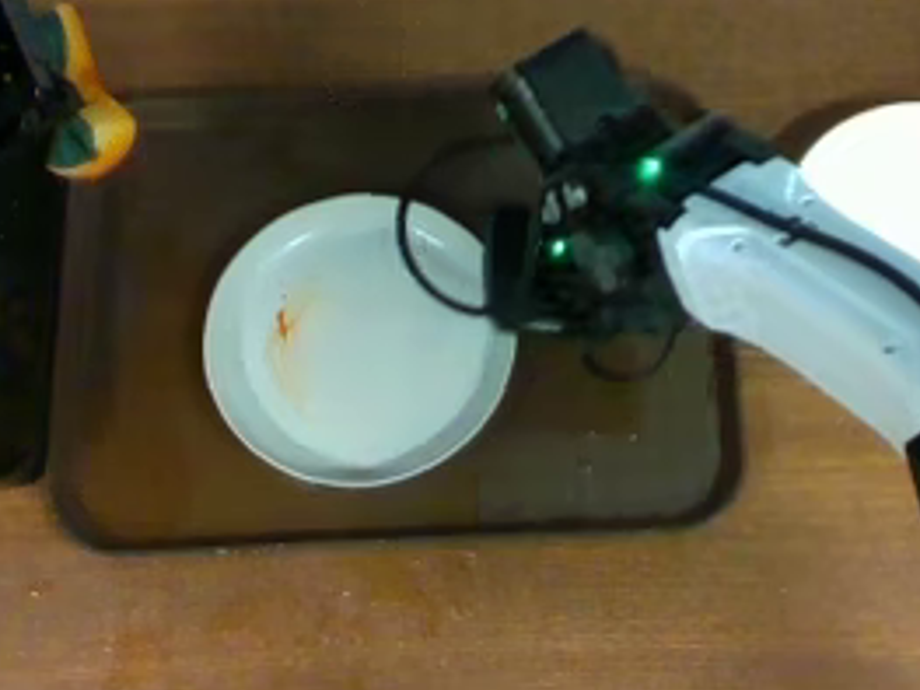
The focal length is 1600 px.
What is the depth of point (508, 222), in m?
0.840
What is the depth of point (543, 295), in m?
0.839
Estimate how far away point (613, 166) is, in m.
0.731
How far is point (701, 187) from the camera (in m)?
0.661
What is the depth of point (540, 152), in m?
0.759
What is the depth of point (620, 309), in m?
0.853
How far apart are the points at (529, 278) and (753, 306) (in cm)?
22.7
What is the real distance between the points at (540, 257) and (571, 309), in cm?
3.3
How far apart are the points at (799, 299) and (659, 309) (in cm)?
27.0
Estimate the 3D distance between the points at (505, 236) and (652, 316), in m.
0.091
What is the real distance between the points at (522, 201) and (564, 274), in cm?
5.8
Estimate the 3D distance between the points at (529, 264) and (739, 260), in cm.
23.3
